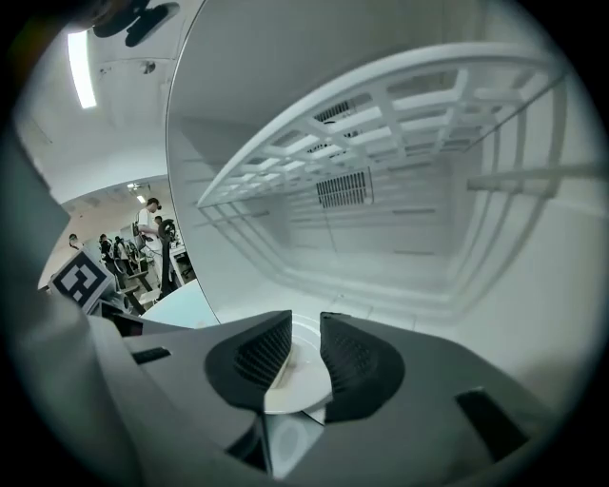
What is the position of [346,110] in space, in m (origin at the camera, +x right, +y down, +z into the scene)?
(0.066, -0.205, 0.173)

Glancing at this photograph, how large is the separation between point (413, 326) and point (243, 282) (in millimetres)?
314

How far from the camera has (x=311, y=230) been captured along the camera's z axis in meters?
0.290

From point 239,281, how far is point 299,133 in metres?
0.322

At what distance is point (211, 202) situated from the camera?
0.712 feet

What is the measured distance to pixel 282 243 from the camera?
14.10 inches

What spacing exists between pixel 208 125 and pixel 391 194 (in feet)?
1.170

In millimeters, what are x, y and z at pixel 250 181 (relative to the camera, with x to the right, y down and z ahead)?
(-58, -65, 142)

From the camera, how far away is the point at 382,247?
0.686 ft

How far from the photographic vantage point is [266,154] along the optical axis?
8.3 centimetres

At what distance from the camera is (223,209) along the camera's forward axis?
0.256 meters

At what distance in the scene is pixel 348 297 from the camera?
241 millimetres

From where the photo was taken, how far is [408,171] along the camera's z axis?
152mm

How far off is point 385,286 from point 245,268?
0.277 metres

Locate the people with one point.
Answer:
(153, 238)

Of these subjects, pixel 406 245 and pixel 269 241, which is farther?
pixel 269 241

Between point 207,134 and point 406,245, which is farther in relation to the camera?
point 207,134

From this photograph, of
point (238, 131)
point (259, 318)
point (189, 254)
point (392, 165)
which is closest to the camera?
point (259, 318)
